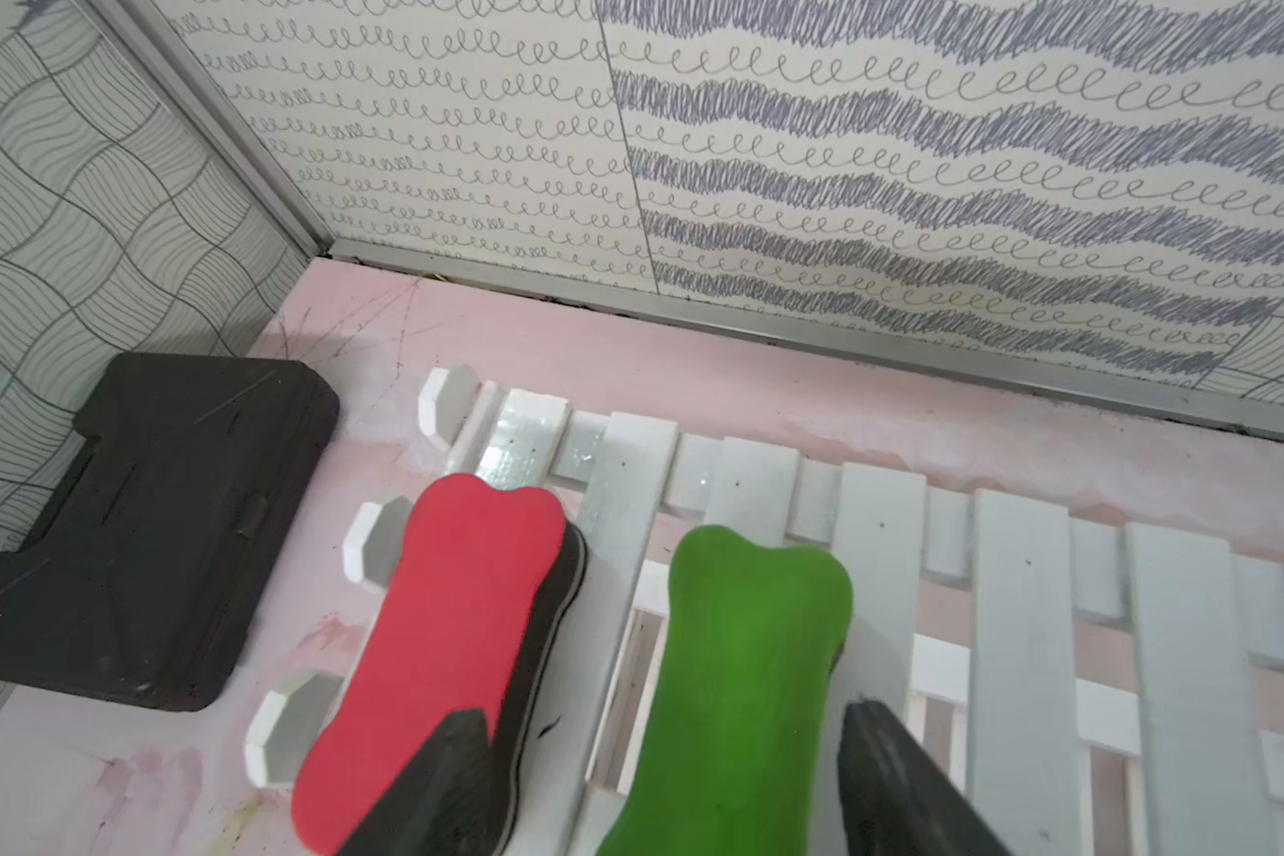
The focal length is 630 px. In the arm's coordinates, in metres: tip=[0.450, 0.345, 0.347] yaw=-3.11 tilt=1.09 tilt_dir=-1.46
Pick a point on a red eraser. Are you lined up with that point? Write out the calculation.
Red eraser: pixel (446, 647)
Where the gripper would land if lowered vertically: (666, 745)
Offset right in the picture ≈ -0.046 m
Offset up in the picture ≈ 0.018 m
Picture right, in the arm's axes = (cos(yaw), sin(yaw)) = (cos(-3.11), sin(-3.11)) = (-1.000, -0.032)
Picture up, in the arm's axes = (-sin(yaw), cos(yaw)) = (0.032, -1.000)
Move = offset right × picture right + offset up × picture up = -0.046 × (-1.000, -0.032) + 0.018 × (0.032, -1.000) = (0.047, -0.017) m
Target = tip + move = (0.450, 0.345) + (0.047, -0.017) = (0.497, 0.328) m
Distance to move = √(0.047² + (-0.017)²) = 0.050 m
Lined up (within 0.02 m)? 0.050 ≥ 0.02, so no
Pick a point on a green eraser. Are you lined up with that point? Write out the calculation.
Green eraser: pixel (731, 706)
Where the gripper would land if lowered vertically: (666, 745)
Offset right in the picture ≈ 0.011 m
Offset up in the picture ≈ 0.005 m
Picture right, in the arm's axes = (cos(yaw), sin(yaw)) = (cos(-3.11), sin(-3.11)) = (-1.000, -0.032)
Picture up, in the arm's axes = (-sin(yaw), cos(yaw)) = (0.032, -1.000)
Move = offset right × picture right + offset up × picture up = 0.011 × (-1.000, -0.032) + 0.005 × (0.032, -1.000) = (-0.011, -0.005) m
Target = tip + move = (0.450, 0.345) + (-0.011, -0.005) = (0.439, 0.340) m
Distance to move = √((-0.011)² + (-0.005)²) = 0.012 m
Lined up (within 0.02 m)? 0.012 < 0.02, so yes
